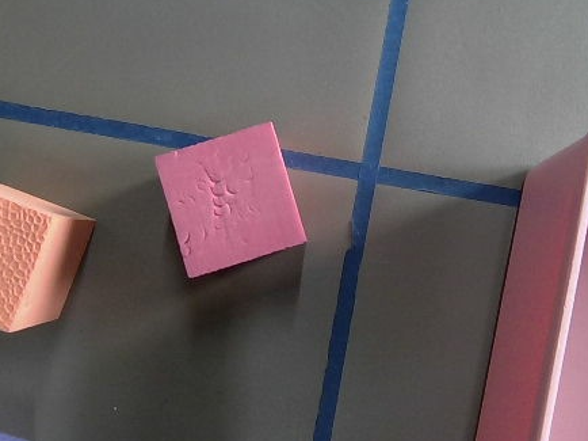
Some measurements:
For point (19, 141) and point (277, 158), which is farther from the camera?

Point (19, 141).

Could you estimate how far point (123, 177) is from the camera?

About 14.2 in.

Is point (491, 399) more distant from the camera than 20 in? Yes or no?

No.

